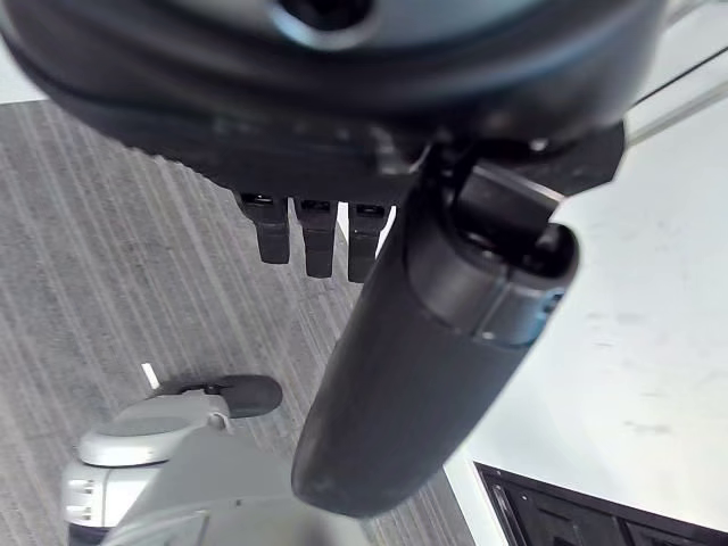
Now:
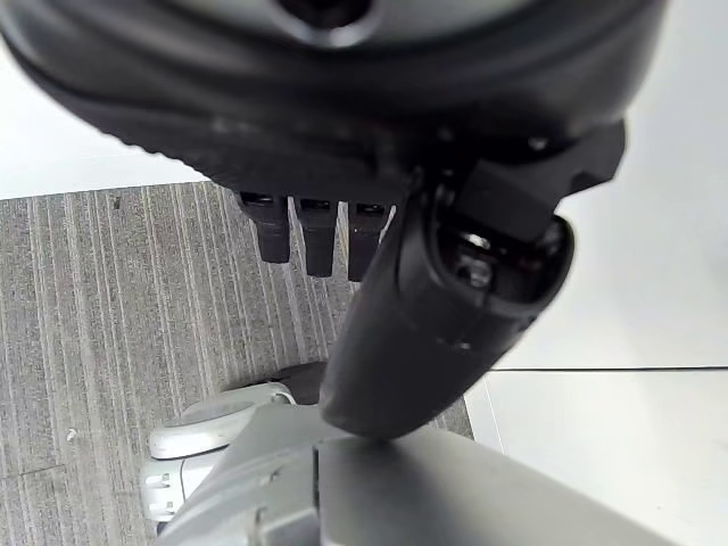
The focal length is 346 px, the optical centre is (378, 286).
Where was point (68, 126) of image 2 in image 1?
out of view
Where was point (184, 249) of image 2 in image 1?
[47, 177]
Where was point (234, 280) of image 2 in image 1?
[116, 206]
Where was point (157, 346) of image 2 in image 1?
[38, 282]
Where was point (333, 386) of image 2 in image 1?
on the gripper
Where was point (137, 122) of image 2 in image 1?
on the gripper
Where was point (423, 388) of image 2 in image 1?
on the gripper
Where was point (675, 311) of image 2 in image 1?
hidden
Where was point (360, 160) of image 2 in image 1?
on the gripper
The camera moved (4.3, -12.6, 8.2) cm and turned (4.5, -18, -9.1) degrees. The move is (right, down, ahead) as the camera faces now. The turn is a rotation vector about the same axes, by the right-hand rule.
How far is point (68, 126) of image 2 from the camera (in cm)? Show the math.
In image 1: out of view, so can't triangulate
Depth: about 45.5 cm
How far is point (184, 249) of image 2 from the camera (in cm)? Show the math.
In image 1: (47, 177)
Lens distortion: small
Corrected for the turn = (47, 177) rotated by (-4.5, 18, 9.1) degrees = (229, 191)
Parallax in y = 191 - 249 = -58 px
Pixels from centre = 191 - 286 = -95 px
Depth = (focal length * move down - pixels from centre * move ahead) / parallax = (346 * (-12.6) - (-95) * 8.2) / (-58) = (-4359.6 - (-779)) / (-58) = -3580.6 / (-58) = 61.7 cm
